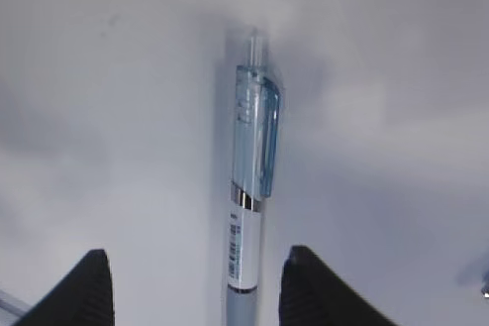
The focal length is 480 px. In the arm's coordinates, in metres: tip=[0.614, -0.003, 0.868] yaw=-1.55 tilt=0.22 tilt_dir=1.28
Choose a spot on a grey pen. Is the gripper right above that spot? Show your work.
Grey pen: pixel (256, 113)
Where the gripper would land: (226, 166)
Gap right in the image ~ 0.009 m
Gap up in the image ~ 0.021 m
Image right, in the arm's axes = (cos(yaw), sin(yaw)) = (cos(-1.55), sin(-1.55)) = (0.021, -1.000)
Image up, in the arm's axes = (-sin(yaw), cos(yaw)) = (1.000, 0.021)
Move = gap right * image right + gap up * image up = 0.009 * (0.021, -1.000) + 0.021 * (1.000, 0.021) = (0.021, -0.009) m
New position = tip + move = (0.614, -0.003) + (0.021, -0.009) = (0.635, -0.012) m
Length of the move = sqrt(0.021**2 + (-0.009)**2) = 0.023 m
Lined up (within 0.02 m)? 0.023 >= 0.02, so no
